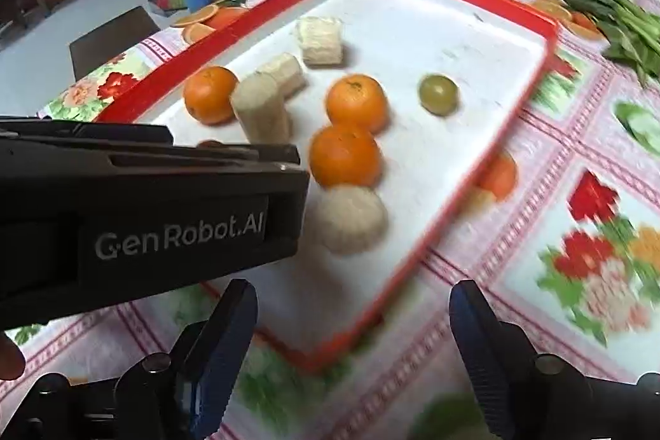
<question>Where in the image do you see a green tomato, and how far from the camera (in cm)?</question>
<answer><439, 94>, 22 centimeters</answer>
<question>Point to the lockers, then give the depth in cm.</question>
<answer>I can't spot any lockers.</answer>
